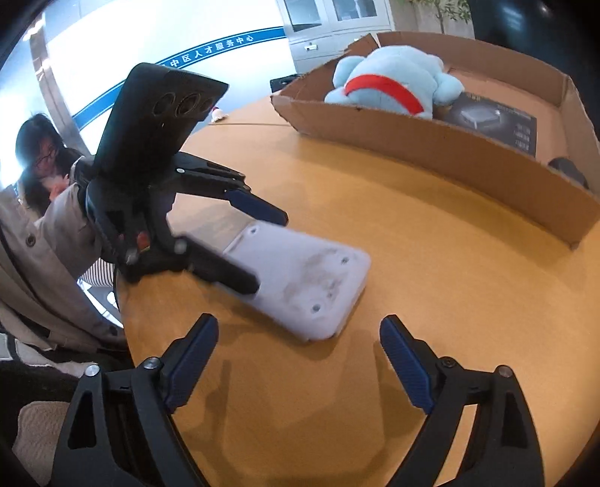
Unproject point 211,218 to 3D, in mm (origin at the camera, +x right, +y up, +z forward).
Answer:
(-105, 33, 263)

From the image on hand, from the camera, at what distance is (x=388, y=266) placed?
16.5 cm

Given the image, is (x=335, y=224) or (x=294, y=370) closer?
(x=294, y=370)

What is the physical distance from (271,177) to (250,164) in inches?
2.63

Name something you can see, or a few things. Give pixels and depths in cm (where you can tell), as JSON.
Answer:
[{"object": "blue plush toy", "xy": [394, 82], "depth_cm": 19.4}, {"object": "person", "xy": [45, 160]}, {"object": "cardboard box", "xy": [450, 149], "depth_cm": 16.5}, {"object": "dark box", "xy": [491, 120]}]

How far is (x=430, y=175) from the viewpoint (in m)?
0.21

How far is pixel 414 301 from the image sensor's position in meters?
0.14

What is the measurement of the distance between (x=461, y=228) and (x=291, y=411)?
0.19 m

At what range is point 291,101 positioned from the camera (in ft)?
0.88

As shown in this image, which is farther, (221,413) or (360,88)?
(360,88)

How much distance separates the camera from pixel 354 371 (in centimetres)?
12.6

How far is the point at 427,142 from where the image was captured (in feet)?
0.59

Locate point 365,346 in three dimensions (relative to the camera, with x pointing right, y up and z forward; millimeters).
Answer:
(43, -64, 134)

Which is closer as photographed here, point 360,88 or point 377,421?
point 377,421

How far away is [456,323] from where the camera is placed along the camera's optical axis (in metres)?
0.12

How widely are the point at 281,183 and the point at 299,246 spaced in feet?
0.43

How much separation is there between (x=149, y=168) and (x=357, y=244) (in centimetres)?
17.3

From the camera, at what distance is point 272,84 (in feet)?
3.94
